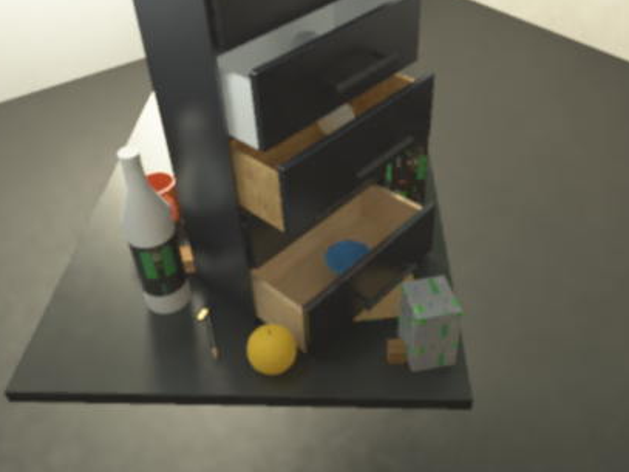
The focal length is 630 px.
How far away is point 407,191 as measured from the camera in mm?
1203

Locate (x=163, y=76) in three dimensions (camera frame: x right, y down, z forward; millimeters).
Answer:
(-201, -211, 818)

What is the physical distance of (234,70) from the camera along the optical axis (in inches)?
34.35

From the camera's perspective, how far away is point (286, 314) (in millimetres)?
955

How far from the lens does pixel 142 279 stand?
1014 mm

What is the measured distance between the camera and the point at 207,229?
0.970 m

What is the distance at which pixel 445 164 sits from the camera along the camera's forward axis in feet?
9.357

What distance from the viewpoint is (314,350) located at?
3.159ft

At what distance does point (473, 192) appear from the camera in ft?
8.838

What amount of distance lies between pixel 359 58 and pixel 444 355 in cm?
44.5

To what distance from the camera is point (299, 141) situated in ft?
3.224

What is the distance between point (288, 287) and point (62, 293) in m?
0.399

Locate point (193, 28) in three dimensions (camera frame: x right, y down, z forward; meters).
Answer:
(-0.139, -0.239, 0.708)

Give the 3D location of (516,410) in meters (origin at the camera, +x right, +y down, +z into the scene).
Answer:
(0.602, 0.518, 1.922)

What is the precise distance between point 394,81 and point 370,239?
1.028 ft
